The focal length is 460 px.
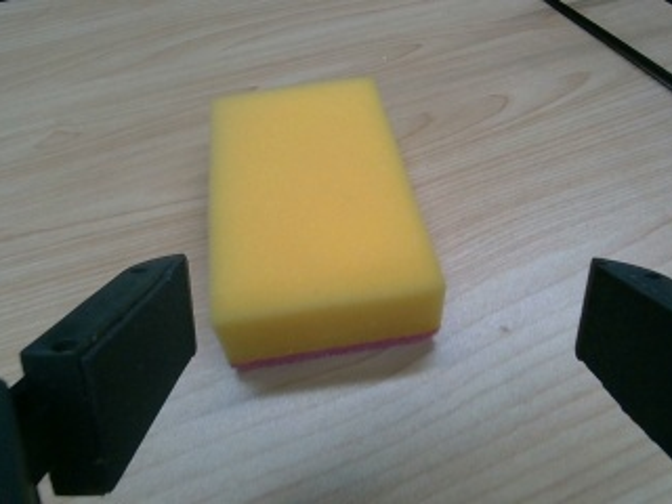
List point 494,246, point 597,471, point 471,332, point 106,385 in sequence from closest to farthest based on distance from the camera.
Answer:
point 106,385 → point 597,471 → point 471,332 → point 494,246

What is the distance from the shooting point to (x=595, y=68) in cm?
24.6

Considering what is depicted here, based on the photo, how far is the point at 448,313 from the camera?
0.163 m

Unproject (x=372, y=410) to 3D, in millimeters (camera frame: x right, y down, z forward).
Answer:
(12, 50, 144)

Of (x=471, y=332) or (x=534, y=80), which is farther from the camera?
(x=534, y=80)

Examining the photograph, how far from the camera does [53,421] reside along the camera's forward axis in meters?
0.064

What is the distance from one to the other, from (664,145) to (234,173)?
19.4 cm

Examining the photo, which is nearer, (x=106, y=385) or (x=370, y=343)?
(x=106, y=385)

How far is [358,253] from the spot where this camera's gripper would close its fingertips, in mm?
30

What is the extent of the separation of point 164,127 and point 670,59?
27.6 centimetres

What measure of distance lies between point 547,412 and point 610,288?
0.262 ft

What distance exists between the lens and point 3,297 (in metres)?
0.178

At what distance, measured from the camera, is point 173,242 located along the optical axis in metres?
0.190

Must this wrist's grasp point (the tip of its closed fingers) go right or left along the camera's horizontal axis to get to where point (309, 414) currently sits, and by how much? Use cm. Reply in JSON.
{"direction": "left", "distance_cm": 1.9}

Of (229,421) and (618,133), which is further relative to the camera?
(618,133)

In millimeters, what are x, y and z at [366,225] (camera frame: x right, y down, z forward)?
(10, -9, 148)

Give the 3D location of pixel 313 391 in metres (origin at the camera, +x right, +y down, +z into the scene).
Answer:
(-0.007, 0.046, 0.149)

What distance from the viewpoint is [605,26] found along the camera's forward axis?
0.891 feet

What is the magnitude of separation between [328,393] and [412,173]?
10.6 cm

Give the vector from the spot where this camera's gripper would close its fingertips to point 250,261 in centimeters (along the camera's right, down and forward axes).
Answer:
(-3.7, -0.5, 3.0)

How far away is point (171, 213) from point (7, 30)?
0.739ft

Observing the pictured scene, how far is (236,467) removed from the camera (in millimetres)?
136

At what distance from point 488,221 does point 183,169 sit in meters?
0.140

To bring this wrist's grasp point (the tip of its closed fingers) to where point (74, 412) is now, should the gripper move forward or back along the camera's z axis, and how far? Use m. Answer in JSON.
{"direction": "back", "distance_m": 0.050}

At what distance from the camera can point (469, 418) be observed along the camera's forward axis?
0.461 ft

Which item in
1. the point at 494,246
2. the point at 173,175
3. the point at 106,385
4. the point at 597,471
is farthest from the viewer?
the point at 173,175

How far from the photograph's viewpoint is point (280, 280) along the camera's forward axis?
0.138 metres
